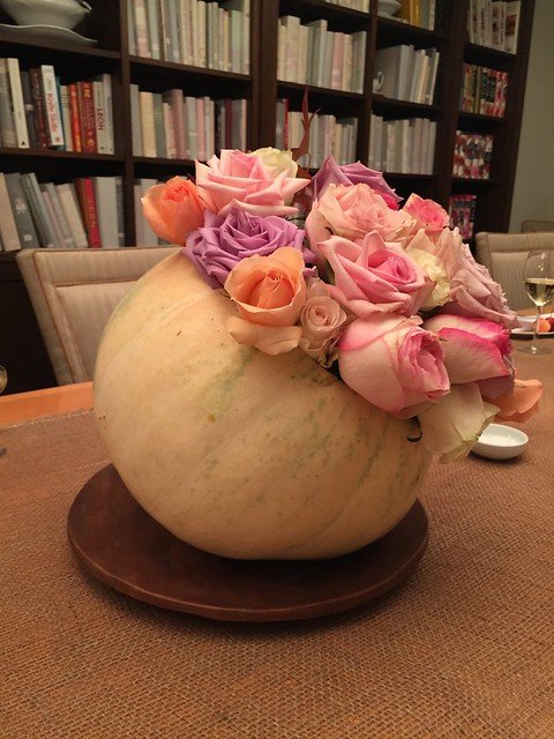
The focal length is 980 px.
Give me the range from the camera to the flower arrangement. Report lengths in inches. Answer: about 32.4 inches
Quick question, how long is the small white dish @ 500,442 (inches)? Answer: about 2.7 inches
Need the pale gourd's length. Report lengths in inches. Answer: about 11.9 inches
length the round wooden tray please
Report lengths in inches. Answer: about 12.6 inches
depth from camera for the small white dish @ 500,442
Report lengths in inches. Answer: about 48.3 inches
Estimate the actual length of the white book @ 19,103. Report lengths in inches. Answer: about 9.6 inches
